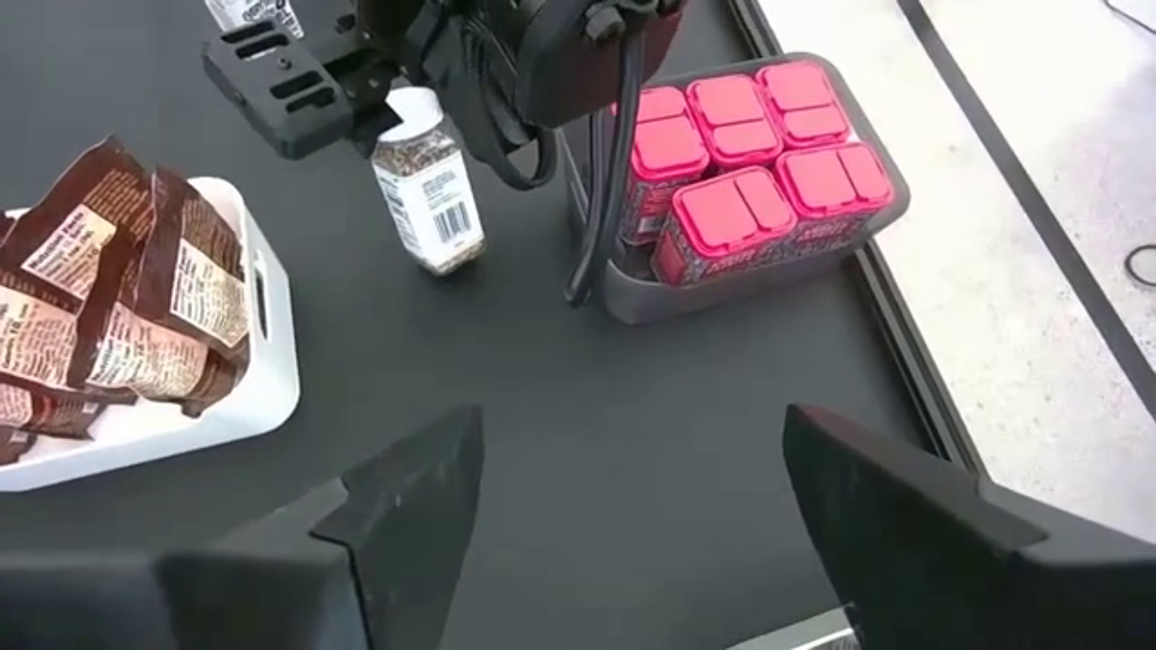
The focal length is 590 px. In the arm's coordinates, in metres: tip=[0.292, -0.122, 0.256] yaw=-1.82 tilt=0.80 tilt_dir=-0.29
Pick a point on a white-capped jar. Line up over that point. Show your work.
White-capped jar: pixel (419, 163)
Spot straight below the gripper: (579, 545)
Gap right in the image ~ -0.094 m
Gap up in the image ~ 0.191 m
Image right, in the arm's axes = (cos(yaw), sin(yaw)) = (cos(-1.82), sin(-1.82)) = (-0.247, -0.969)
Image up, in the arm's axes = (-sin(yaw), cos(yaw)) = (0.969, -0.247)
Move = gap right * image right + gap up * image up = -0.094 * (-0.247, -0.969) + 0.191 * (0.969, -0.247) = (0.208, 0.044) m
New position = tip + move = (0.292, -0.122) + (0.208, 0.044) = (0.500, -0.078) m
Distance to move = sqrt(0.208**2 + 0.044**2) = 0.213 m
Lined up before moving (within 0.02 m)? 0.213 >= 0.02, so no
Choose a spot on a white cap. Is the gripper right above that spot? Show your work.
White cap: pixel (416, 105)
Spot straight below the gripper: (579, 545)
Gap right in the image ~ -0.094 m
Gap up in the image ~ 0.212 m
Image right, in the arm's axes = (cos(yaw), sin(yaw)) = (cos(-1.82), sin(-1.82)) = (-0.247, -0.969)
Image up, in the arm's axes = (-sin(yaw), cos(yaw)) = (0.969, -0.247)
Move = gap right * image right + gap up * image up = -0.094 * (-0.247, -0.969) + 0.212 * (0.969, -0.247) = (0.229, 0.039) m
New position = tip + move = (0.292, -0.122) + (0.229, 0.039) = (0.521, -0.083) m
Distance to move = sqrt(0.229**2 + 0.039**2) = 0.232 m
Lined up (within 0.02 m)? 0.232 >= 0.02, so no
